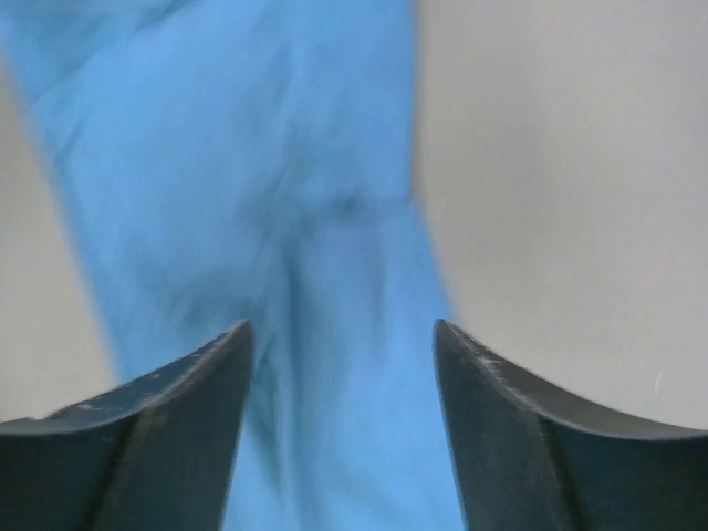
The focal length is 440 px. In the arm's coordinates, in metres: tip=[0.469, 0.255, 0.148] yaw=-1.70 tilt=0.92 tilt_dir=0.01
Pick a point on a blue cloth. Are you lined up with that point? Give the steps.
Blue cloth: pixel (225, 138)
Where the gripper would land if lowered vertically: (377, 309)
Gap right in the picture ≈ -0.099 m
Gap up in the picture ≈ 0.107 m
Picture right, in the arm's axes = (cos(yaw), sin(yaw)) = (cos(-1.70), sin(-1.70)) = (-0.129, -0.992)
Picture up, in the arm's axes = (-sin(yaw), cos(yaw)) = (0.992, -0.129)
Move = gap right × picture right + gap up × picture up = -0.099 × (-0.129, -0.992) + 0.107 × (0.992, -0.129) = (0.119, 0.084) m
New position = tip + move = (0.469, 0.255) + (0.119, 0.084) = (0.588, 0.339) m
Length of the move = √(0.119² + 0.084²) = 0.146 m
Lined up (within 0.02 m)? 0.146 ≥ 0.02, so no
